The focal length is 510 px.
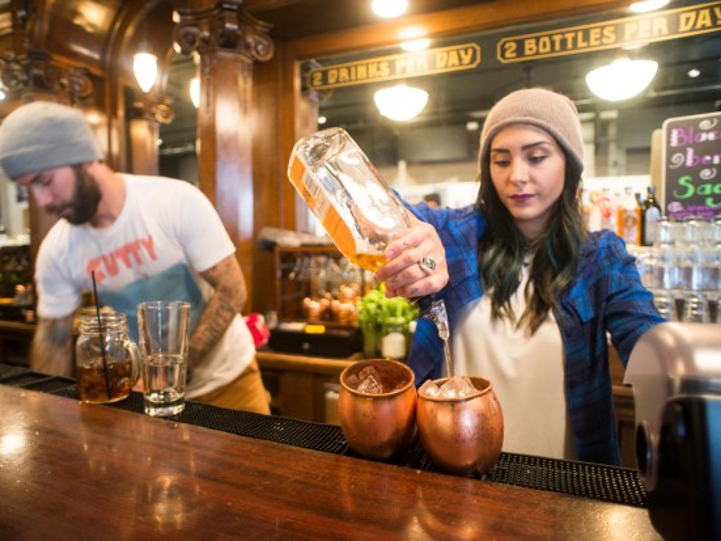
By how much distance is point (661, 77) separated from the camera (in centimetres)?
604

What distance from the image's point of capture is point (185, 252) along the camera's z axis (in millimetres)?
1903

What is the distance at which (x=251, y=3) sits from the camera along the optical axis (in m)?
3.18

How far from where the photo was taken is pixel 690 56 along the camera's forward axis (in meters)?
5.65

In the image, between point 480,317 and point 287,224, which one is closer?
point 480,317

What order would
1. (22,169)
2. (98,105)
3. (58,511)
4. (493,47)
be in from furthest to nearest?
(98,105), (493,47), (22,169), (58,511)

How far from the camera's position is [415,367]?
144cm

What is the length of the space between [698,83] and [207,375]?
6652 millimetres

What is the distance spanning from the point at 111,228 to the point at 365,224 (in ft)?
4.56

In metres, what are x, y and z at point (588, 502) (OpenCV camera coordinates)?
(0.31, 0.32, 0.71)

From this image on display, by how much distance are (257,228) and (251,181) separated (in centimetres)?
35

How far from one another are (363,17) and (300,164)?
2.90 meters

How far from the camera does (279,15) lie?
3.31 metres

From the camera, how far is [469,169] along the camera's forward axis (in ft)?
28.1

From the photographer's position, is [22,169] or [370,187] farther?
[22,169]

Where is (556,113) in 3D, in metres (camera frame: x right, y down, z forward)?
(0.49, -0.39, 1.29)

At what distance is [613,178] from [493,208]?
684 cm

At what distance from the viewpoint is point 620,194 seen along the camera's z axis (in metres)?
3.43

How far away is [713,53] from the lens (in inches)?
218

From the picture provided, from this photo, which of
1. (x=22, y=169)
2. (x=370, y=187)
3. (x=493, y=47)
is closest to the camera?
(x=370, y=187)

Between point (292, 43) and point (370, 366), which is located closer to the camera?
point (370, 366)

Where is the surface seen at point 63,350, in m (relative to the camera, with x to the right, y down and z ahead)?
(-1.04, 0.28, 1.78)

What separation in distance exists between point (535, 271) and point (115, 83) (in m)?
4.20
